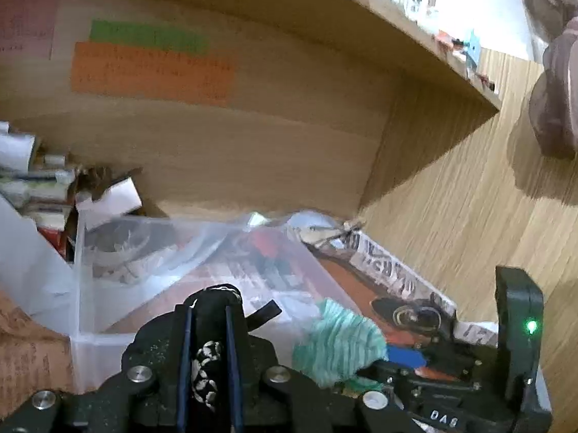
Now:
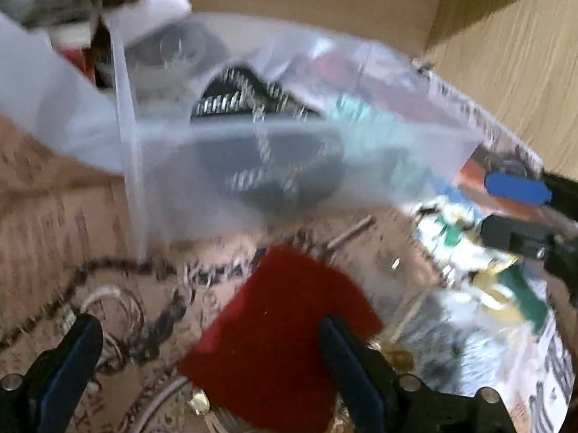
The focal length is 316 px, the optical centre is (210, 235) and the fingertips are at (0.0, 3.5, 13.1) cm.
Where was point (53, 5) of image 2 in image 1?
[40, 199]
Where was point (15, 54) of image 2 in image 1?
[11, 232]
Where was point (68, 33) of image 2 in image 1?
[49, 219]
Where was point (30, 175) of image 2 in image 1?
[16, 326]
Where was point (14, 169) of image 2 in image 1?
[6, 319]
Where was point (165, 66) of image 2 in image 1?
[116, 250]
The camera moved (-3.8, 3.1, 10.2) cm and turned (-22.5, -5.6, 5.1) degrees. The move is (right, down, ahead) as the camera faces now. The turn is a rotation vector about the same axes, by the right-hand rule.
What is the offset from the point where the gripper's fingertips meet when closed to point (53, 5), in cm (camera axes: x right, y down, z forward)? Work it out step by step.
Same point in image 1: (40, 199)
Lens distortion: too large to triangulate
Depth by eye ≈ 14.8 cm
Right of the camera ≈ -10.4 cm
Down from the camera ≈ -15.3 cm
Offset = (right, down, depth) - fingertips = (-10.4, -15.3, 14.8) - (0.0, 3.5, 13.1) = (-10.4, -18.8, 1.7) cm
If I closed now, would that point be between the fingertips? no
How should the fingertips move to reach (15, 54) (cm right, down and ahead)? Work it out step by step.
Same point in image 1: (11, 232)
Lens distortion: too large to triangulate
Depth by eye ≈ 14.7 cm
Right of the camera ≈ -12.4 cm
Down from the camera ≈ -11.5 cm
Offset = (right, down, depth) - fingertips = (-12.4, -11.5, 14.7) - (0.0, 3.5, 13.1) = (-12.4, -15.0, 1.6) cm
If I closed now, would that point be between the fingertips? no
